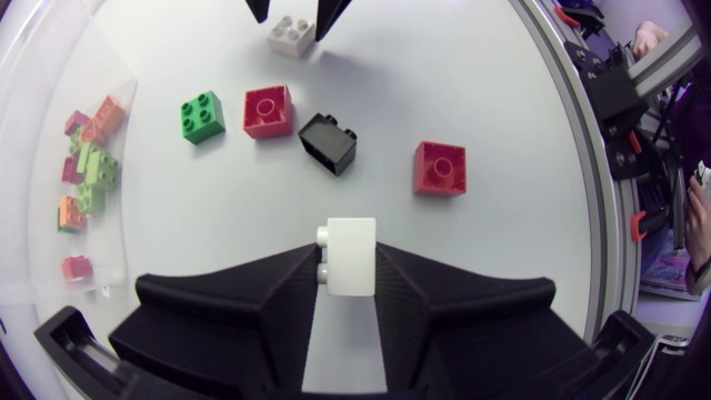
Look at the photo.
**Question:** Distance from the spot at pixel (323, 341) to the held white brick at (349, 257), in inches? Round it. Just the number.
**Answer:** 4

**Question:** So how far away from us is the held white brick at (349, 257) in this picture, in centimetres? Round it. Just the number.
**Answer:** 10

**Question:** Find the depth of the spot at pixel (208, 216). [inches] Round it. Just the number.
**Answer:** 7

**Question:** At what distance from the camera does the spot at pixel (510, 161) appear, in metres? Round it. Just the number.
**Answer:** 0.18

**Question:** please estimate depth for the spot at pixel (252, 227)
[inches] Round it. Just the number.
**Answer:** 7

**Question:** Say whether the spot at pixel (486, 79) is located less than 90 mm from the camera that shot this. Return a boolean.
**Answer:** false

